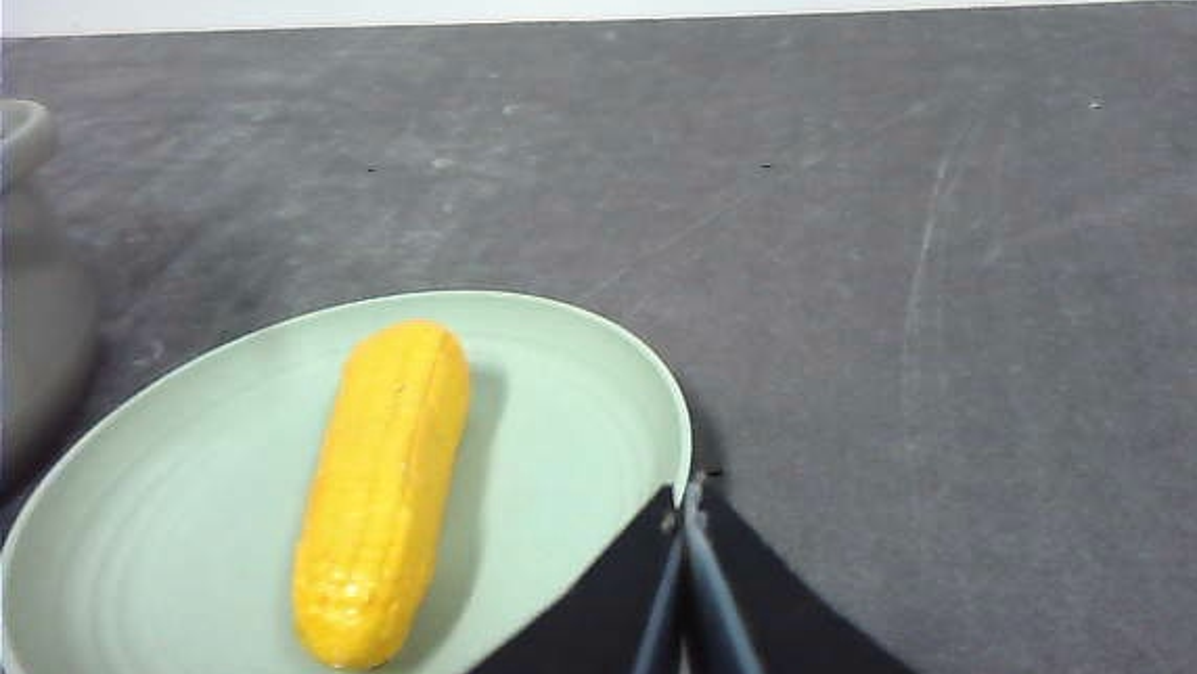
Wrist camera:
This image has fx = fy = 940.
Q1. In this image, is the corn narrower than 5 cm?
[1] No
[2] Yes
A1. [2]

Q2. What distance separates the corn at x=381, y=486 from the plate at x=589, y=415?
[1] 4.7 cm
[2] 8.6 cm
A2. [2]

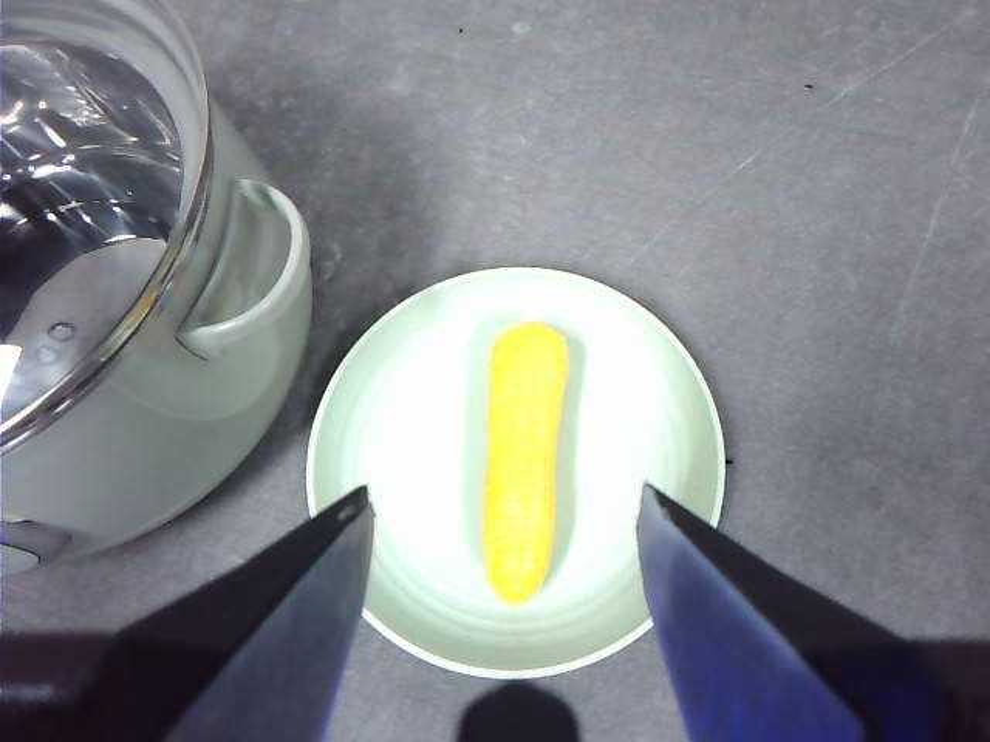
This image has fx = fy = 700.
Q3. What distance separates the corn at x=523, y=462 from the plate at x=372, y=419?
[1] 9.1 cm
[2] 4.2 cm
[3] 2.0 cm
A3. [1]

